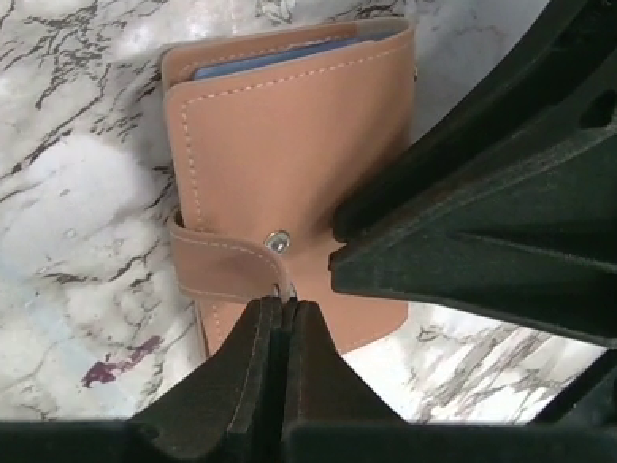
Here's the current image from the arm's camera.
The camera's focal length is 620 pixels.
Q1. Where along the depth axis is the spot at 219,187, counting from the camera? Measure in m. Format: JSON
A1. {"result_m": 0.160}

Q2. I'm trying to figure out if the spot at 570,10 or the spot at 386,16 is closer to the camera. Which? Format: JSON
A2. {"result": "spot at 570,10"}

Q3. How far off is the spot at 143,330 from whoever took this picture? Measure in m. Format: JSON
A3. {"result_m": 0.185}

